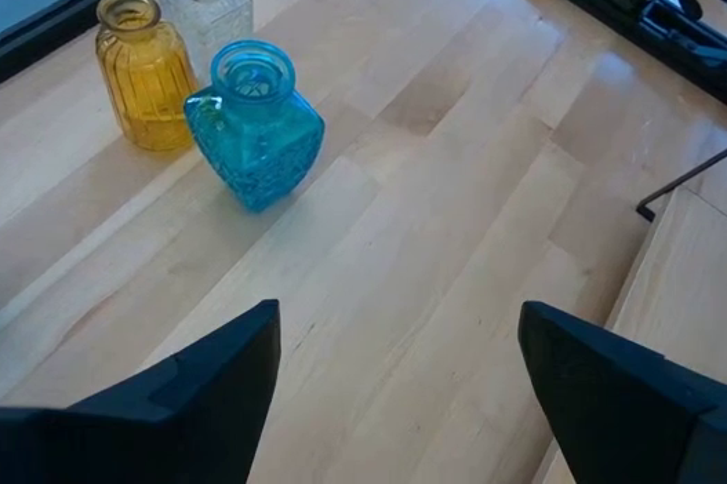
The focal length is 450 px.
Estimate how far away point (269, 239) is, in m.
0.35
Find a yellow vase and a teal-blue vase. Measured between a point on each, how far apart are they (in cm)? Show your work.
Yellow vase: pixel (141, 48), depth ≈ 28.1 cm
Teal-blue vase: pixel (254, 120), depth ≈ 26.5 cm
Difference in the image plane ≈ 9.1 cm
Depth difference = 28.1 - 26.5 = 1.6 cm
Total distance = √(difference in the image plane² + depth difference²) = √(9.1² + 1.6²) = 9.2 cm
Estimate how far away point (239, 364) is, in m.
0.08
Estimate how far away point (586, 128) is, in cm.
45.9
